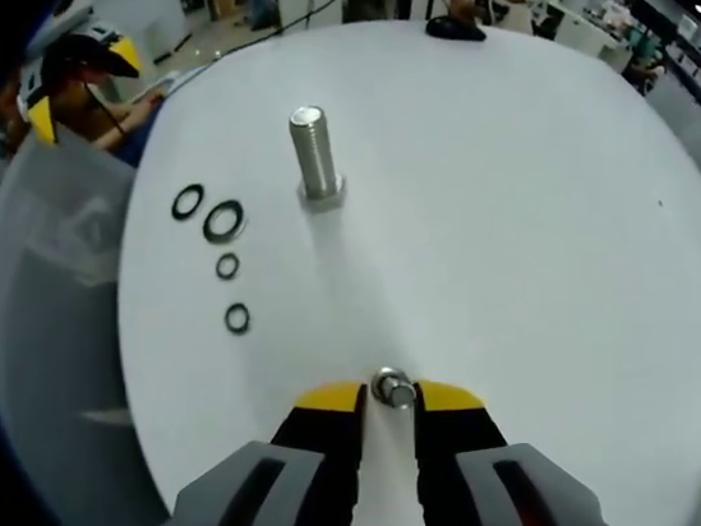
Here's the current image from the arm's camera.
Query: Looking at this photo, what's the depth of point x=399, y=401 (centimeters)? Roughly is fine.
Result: 12 cm
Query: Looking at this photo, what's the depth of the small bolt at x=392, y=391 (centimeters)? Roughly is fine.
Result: 12 cm
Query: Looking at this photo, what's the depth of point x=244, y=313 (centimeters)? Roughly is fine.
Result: 15 cm
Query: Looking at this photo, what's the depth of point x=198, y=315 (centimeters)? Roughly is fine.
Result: 15 cm
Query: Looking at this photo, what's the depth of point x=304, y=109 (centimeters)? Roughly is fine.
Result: 12 cm
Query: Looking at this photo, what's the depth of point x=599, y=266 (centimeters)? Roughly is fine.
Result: 14 cm
